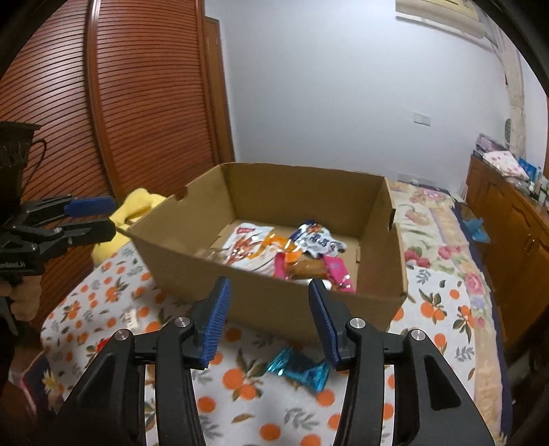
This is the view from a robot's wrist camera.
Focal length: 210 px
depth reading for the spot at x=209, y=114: 1.10m
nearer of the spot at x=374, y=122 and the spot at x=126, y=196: The spot at x=126, y=196
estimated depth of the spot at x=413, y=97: 1.24m
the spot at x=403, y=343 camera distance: 0.06m
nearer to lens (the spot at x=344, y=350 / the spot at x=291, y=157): The spot at x=344, y=350
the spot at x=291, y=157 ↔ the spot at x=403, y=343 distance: 2.18m
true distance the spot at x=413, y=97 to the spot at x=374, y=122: 0.48m
